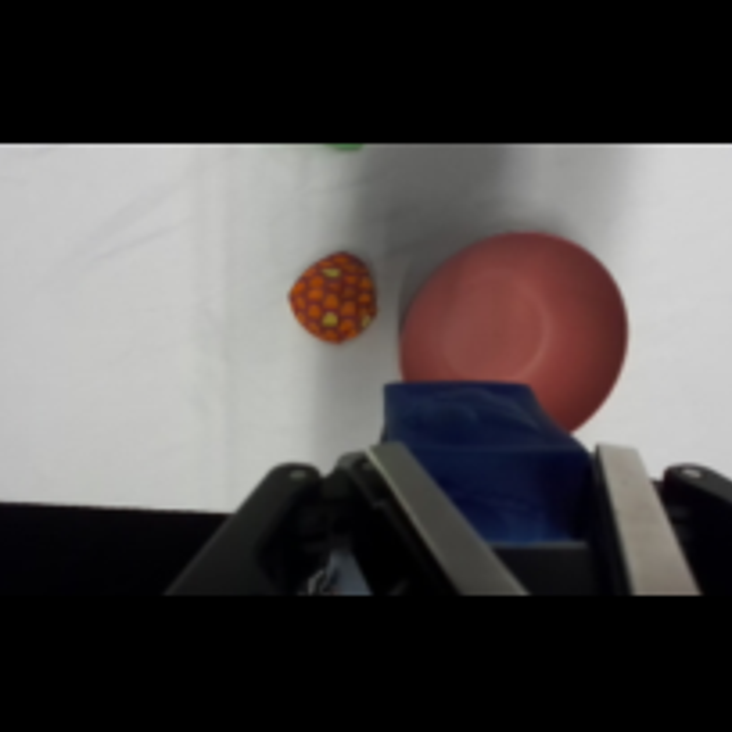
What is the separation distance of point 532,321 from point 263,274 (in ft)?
0.788

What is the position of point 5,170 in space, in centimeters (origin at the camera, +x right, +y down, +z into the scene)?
(-28.8, -15.7, 35.9)

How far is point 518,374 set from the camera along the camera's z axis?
39.6 centimetres

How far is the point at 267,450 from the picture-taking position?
1.386ft

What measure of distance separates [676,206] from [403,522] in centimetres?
41.3

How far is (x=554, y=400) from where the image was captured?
377mm

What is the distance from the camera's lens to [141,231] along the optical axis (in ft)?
1.216

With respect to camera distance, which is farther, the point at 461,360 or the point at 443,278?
the point at 461,360

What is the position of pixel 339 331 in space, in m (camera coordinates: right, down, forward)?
(-0.021, -0.027, 0.339)

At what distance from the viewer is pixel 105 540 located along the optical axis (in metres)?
0.449

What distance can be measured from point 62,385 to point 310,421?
0.227 m

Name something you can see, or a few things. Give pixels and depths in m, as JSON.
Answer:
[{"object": "orange patterned ball", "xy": [335, 299], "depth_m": 0.331}, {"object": "blue cube", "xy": [482, 457], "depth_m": 0.116}, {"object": "pink bowl", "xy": [518, 324], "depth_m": 0.385}]

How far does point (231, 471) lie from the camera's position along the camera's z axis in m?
0.428

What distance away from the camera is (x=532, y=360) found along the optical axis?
0.392 metres

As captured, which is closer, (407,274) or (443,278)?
(443,278)

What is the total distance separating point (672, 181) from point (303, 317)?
0.328 m

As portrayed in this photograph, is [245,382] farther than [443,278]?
Yes

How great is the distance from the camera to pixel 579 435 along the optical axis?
41.8 cm
